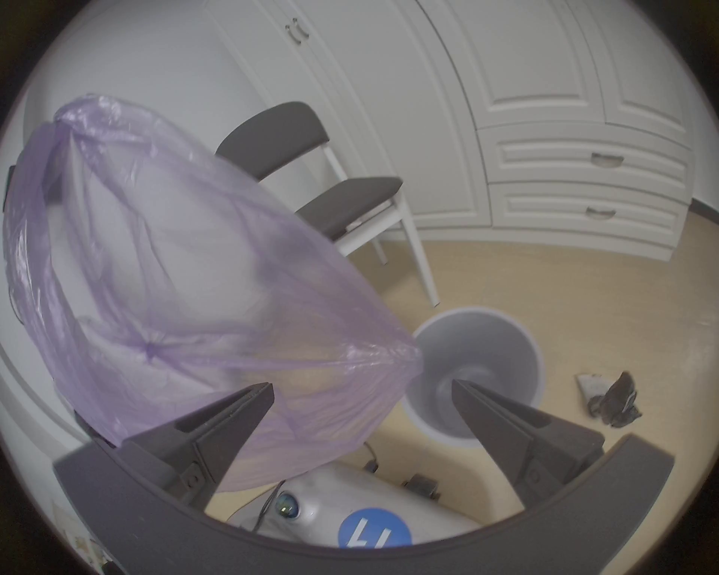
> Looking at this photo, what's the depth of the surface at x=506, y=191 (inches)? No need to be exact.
20 in
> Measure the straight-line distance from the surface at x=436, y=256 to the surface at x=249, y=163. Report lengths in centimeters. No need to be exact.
80 cm
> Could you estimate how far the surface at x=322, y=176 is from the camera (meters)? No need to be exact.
0.91 m
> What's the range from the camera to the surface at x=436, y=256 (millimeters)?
808 mm
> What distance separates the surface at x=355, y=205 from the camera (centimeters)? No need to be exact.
37 cm
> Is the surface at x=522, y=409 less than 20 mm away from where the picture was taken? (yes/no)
No
